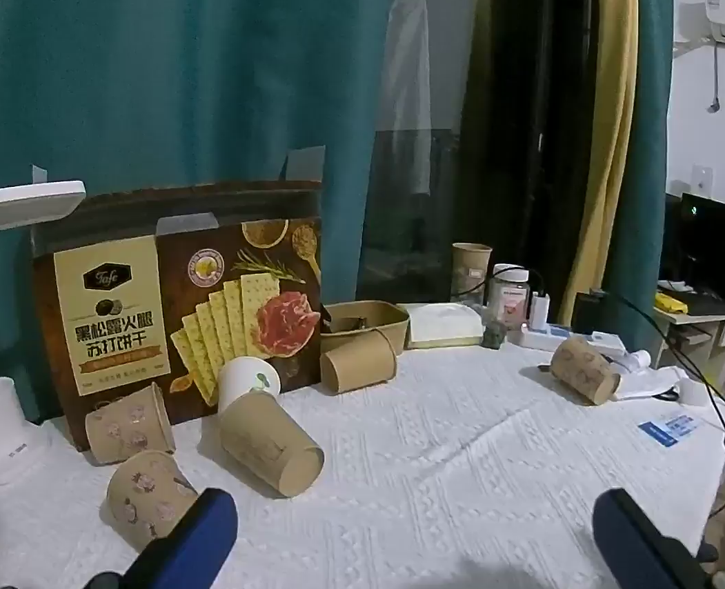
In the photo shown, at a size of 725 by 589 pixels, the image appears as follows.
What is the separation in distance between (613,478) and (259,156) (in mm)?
596

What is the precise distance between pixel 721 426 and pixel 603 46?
1011 millimetres

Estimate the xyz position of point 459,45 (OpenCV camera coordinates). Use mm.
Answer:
(306, -900, 1292)

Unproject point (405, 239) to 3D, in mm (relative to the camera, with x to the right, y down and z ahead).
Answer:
(153, -199, 1522)

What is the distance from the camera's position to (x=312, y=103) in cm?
54.7

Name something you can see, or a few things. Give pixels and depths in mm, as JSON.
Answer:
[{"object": "plain brown cup", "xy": [274, 451], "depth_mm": 334}, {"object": "cracker box", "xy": [177, 305], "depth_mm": 422}]

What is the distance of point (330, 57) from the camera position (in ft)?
1.705

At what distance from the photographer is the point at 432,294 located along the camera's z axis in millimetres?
1438

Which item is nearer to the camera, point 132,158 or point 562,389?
point 132,158

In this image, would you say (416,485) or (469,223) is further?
(469,223)

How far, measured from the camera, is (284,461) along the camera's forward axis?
0.328m

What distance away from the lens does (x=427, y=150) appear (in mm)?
1457

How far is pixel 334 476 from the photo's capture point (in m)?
0.376

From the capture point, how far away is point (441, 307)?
26.64 inches

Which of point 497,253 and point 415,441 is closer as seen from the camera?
point 415,441

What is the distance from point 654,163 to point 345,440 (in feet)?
3.644

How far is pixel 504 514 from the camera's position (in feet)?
1.053

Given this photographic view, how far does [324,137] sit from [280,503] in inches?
18.26
